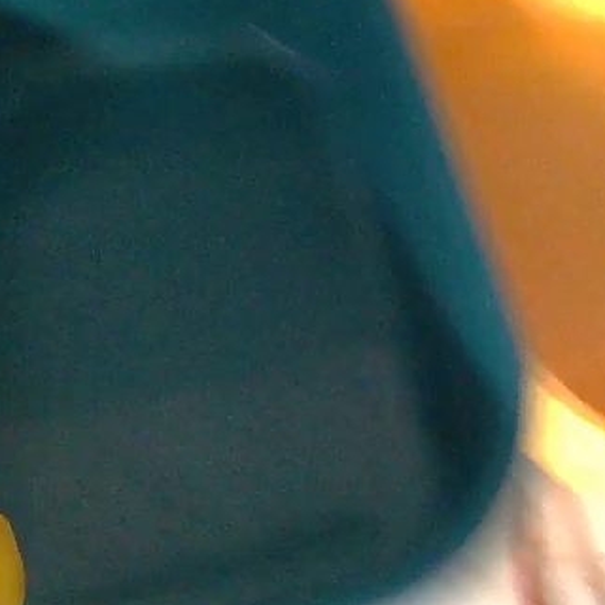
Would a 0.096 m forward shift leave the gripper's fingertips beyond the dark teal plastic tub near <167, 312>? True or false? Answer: False
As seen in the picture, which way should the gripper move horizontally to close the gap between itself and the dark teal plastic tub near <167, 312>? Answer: Left
